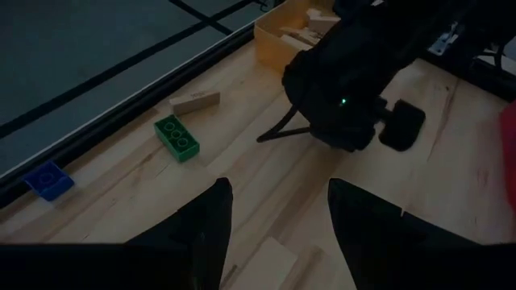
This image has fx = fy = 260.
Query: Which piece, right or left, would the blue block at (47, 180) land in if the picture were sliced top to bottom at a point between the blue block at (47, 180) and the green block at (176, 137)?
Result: Left.
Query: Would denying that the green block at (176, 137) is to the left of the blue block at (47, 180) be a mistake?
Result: No.
